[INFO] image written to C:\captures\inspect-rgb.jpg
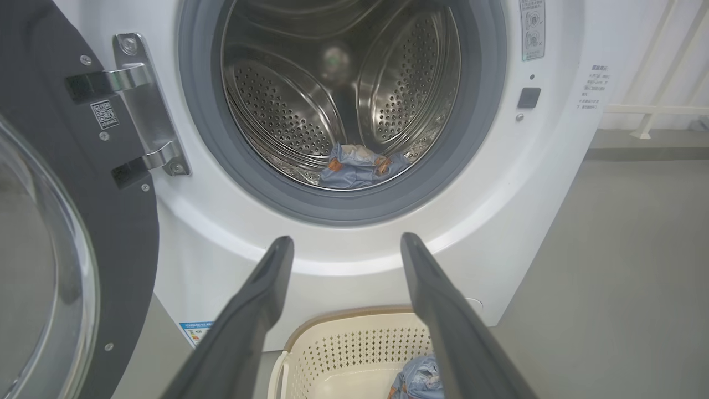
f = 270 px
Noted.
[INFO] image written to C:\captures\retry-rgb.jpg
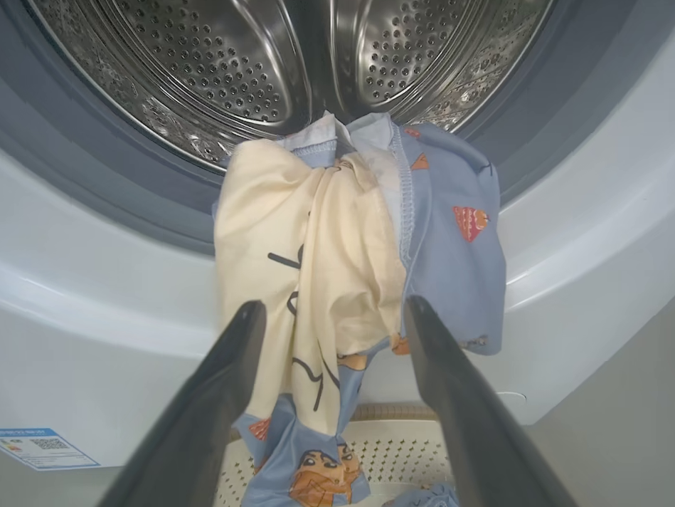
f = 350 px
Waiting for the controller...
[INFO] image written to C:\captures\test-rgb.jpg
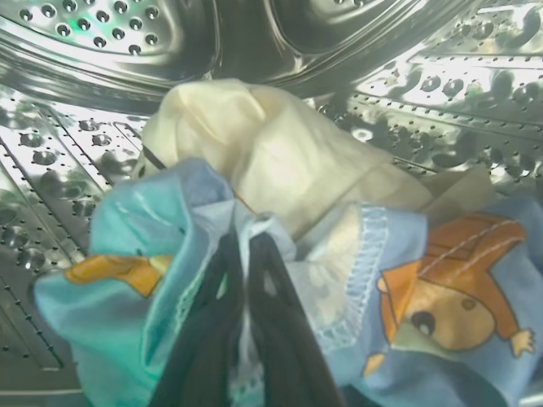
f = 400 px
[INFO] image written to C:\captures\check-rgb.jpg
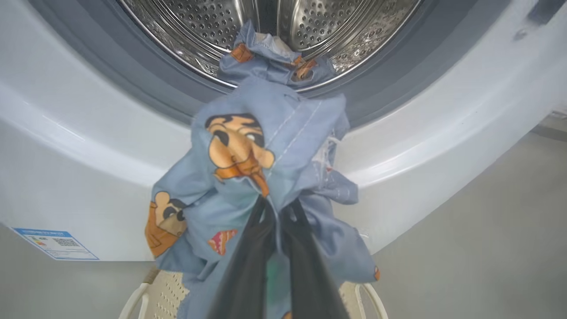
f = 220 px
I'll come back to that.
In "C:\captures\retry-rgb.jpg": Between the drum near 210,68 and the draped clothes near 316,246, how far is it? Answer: They're about 391 mm apart.
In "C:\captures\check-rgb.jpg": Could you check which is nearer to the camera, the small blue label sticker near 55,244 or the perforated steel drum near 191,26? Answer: The closer one is the small blue label sticker.
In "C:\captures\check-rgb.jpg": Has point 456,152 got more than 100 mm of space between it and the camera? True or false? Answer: True
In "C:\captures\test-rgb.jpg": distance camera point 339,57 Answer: Roughly 328 mm from the viewpoint.
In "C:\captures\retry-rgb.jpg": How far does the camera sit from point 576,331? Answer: Estimated at 289 mm.
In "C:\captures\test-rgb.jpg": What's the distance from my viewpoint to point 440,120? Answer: Looks like 277 mm.
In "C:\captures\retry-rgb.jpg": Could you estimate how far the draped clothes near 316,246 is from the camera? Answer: Roughly 185 mm from the viewpoint.
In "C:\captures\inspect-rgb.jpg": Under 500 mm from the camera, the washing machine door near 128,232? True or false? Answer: True
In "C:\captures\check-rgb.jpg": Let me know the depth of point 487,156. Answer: Somewhere near 263 mm.
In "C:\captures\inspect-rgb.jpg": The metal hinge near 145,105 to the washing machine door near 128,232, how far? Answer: They're about 122 mm apart.
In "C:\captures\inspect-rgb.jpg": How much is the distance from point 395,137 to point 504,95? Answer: Roughly 389 mm in a straight line.
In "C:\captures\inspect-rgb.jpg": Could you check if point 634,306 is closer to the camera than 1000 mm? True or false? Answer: True
